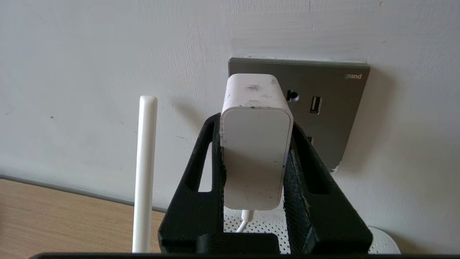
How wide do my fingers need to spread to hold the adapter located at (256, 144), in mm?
roughly 29 millimetres
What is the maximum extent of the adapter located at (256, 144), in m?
Looks like 0.071 metres.
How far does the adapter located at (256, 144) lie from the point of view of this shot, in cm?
It's roughly 10.0 centimetres from the lens.
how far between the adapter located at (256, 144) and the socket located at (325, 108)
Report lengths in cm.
Straight line: 7.1 centimetres.
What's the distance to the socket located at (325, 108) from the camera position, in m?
About 0.147 metres from the camera.
